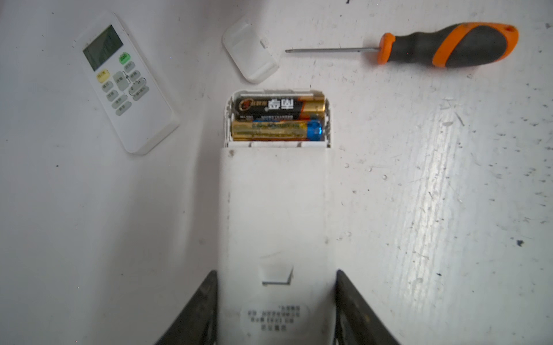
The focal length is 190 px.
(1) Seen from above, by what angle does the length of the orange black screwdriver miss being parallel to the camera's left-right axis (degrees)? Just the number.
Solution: 7
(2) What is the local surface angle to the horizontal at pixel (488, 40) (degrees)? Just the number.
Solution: 20
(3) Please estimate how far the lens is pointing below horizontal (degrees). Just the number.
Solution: 80
